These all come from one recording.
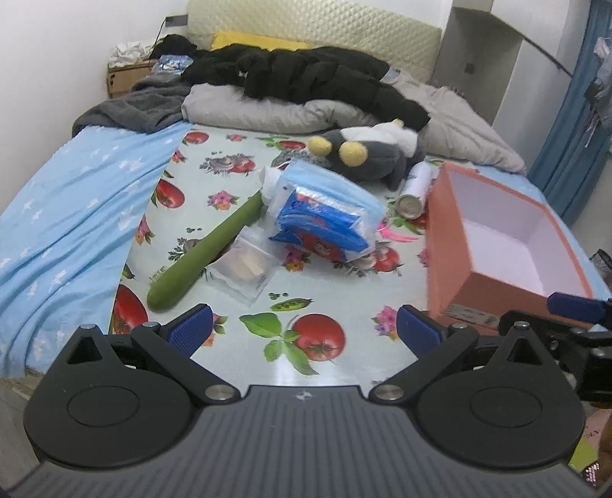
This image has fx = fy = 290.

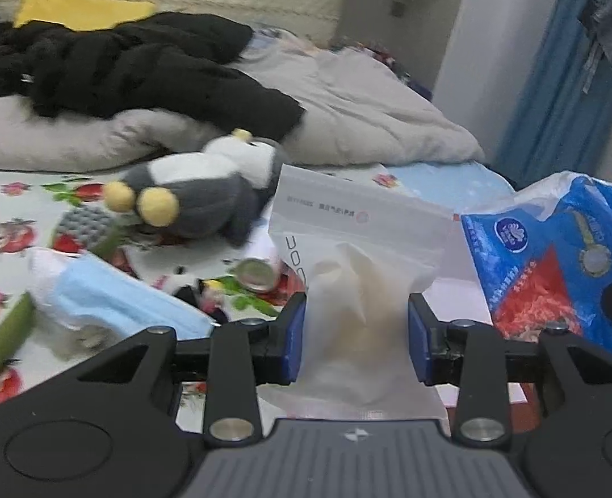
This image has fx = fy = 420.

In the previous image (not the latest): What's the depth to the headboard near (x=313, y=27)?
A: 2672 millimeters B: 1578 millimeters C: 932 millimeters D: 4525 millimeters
B

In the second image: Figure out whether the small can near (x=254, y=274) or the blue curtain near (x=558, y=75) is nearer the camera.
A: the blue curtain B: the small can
B

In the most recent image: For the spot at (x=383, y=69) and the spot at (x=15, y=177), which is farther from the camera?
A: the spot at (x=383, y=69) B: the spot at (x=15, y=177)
A

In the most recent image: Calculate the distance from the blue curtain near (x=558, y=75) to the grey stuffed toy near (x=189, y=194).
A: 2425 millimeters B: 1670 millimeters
A

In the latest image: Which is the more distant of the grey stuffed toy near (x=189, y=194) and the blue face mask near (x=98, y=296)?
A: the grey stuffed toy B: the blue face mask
A

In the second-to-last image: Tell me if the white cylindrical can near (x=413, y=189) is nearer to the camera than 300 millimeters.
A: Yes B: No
B

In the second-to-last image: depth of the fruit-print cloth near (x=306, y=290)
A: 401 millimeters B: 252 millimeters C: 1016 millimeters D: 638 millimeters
A

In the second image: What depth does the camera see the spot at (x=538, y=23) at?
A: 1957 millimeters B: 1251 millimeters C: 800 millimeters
A

